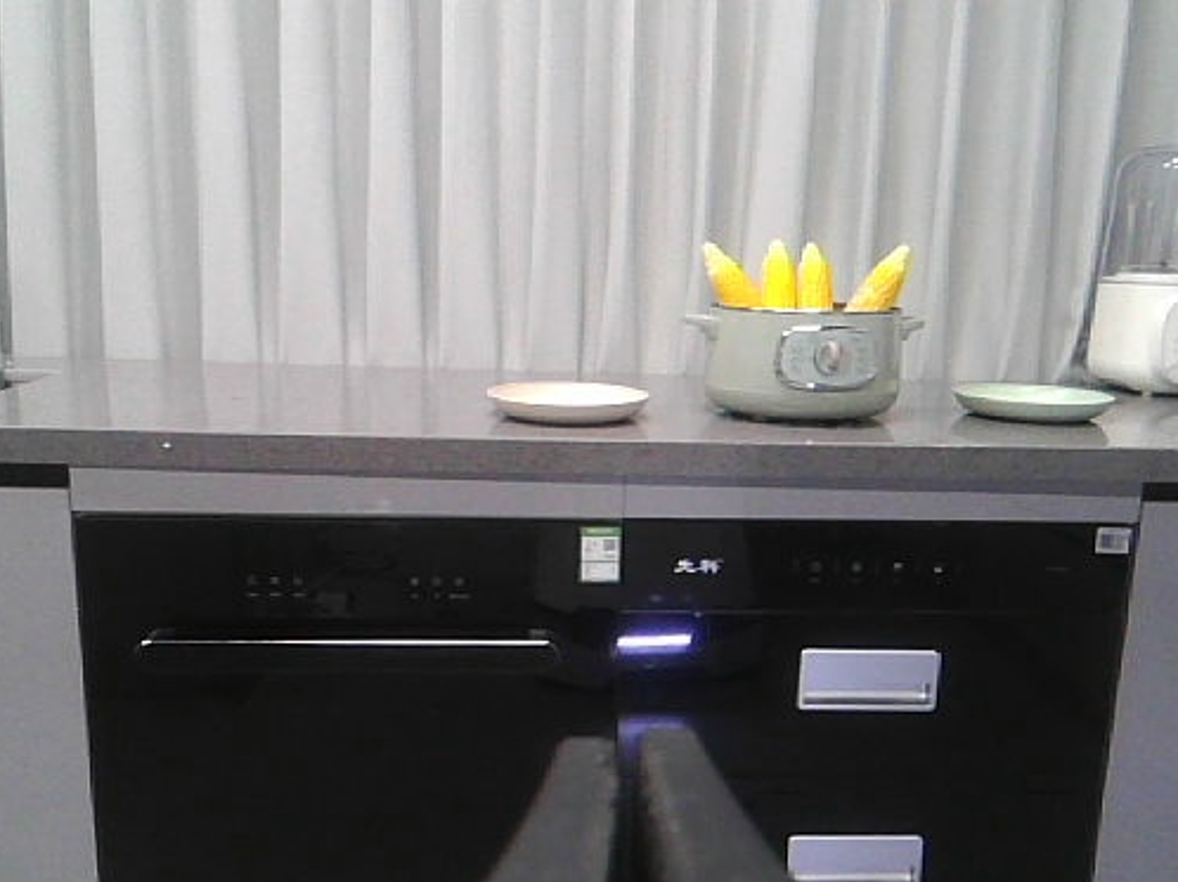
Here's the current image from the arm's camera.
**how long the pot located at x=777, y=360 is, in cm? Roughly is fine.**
23 cm

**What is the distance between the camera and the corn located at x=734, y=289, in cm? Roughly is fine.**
143 cm

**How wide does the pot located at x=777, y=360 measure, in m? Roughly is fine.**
0.12 m

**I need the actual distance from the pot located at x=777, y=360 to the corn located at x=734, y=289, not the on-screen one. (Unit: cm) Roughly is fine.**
13 cm

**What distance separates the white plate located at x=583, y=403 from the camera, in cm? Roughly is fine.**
134 cm

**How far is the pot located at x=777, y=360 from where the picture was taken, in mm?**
1355 mm

